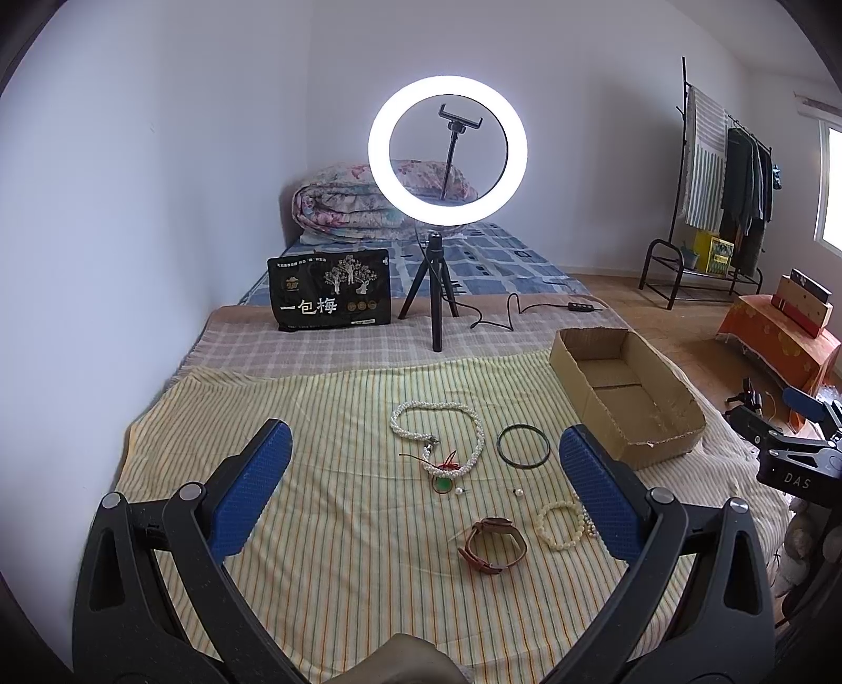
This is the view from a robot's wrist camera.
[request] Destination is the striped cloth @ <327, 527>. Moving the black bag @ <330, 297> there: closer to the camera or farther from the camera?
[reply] Closer.
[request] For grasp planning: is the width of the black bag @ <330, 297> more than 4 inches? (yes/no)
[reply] Yes.
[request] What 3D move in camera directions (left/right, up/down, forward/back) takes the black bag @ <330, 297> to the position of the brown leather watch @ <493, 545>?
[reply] Right: 9.6 inches; down: 10.8 inches; back: 13.0 inches.
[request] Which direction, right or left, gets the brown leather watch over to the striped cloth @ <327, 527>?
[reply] Left.
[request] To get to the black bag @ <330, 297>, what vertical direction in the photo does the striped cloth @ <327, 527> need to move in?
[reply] Up.
